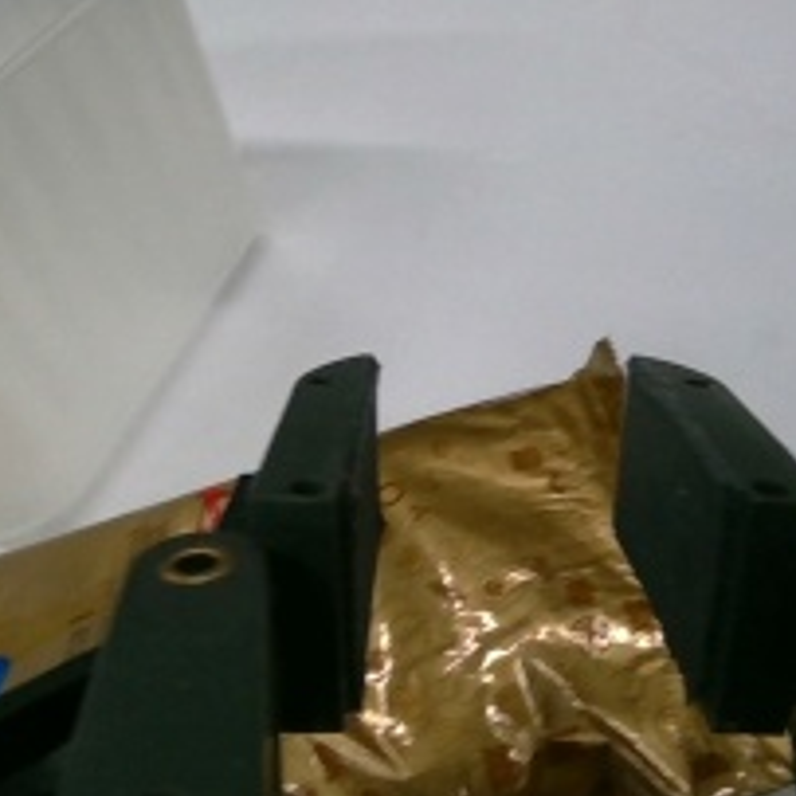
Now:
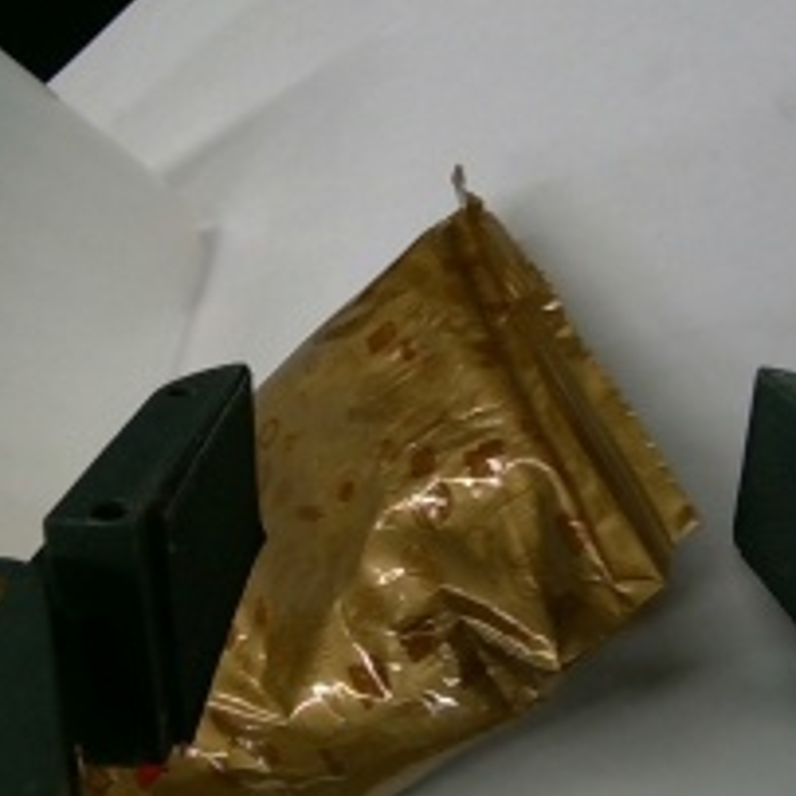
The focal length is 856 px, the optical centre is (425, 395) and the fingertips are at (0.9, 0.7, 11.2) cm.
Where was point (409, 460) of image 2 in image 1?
[565, 586]
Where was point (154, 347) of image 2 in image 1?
[173, 322]
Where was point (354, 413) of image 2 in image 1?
[497, 517]
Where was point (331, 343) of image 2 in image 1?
[463, 437]
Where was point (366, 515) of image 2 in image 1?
[518, 619]
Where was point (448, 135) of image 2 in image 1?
[553, 286]
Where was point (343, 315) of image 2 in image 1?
[473, 415]
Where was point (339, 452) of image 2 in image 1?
[481, 547]
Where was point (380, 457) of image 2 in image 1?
[533, 571]
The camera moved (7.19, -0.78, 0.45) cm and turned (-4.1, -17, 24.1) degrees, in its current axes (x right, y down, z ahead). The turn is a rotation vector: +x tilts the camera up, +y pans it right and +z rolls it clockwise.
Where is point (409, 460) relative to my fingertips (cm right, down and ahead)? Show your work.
In image 1: (565, 586)
Lens distortion: small
With the camera's turn undone = (565, 586) rotated by (4.1, 17, -24.1) degrees = (900, 404)
Disparity in x = 900 - 409 = 491 px
Pixels from centre = 900 - 425 = 475 px
Depth = (focal length · move right - pixels from centre · move ahead) / disparity = (856 · 7.19 - 475 · 0.45) / 491 = (6154.64 - 213.75) / 491 = 5940.89 / 491 = 12.1 cm
Right of the camera = (x - centre x) · depth / focal length = (409 - 425) · 12.1 / 856 = -0.2 cm
Down from the camera = (y - centre y) · depth / focal length = (460 - 395) · 12.1 / 856 = 0.9 cm
From the fingertips = (right, down, depth) - fingertips = (-0.2, 0.9, 12.1) - (0.9, 0.7, 11.2) = (-1.1, 0.2, 0.9) cm
Is that point where the fingertips would close? maybe
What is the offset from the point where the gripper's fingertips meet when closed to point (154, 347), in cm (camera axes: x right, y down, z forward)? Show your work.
In image 1: (173, 322)
Lens distortion: small
With the camera's turn undone = (173, 322) rotated by (4.1, 17, -24.1) degrees = (406, 320)
Disparity in x = 406 - 154 = 252 px
Pixels from centre = 406 - 425 = -19 px
Depth = (focal length · move right - pixels from centre · move ahead) / disparity = (856 · 7.19 - (-19) · 0.45) / 252 = (6154.64 - (-8.55)) / 252 = 6163.19 / 252 = 24.5 cm
Right of the camera = (x - centre x) · depth / focal length = (154 - 425) · 24.5 / 856 = -7.8 cm
Down from the camera = (y - centre y) · depth / focal length = (347 - 395) · 24.5 / 856 = -1.4 cm
From the fingertips = (right, down, depth) - fingertips = (-7.8, -1.4, 24.5) - (0.9, 0.7, 11.2) = (-8.7, -2.1, 13.3) cm
Is that point where the fingertips would close? no
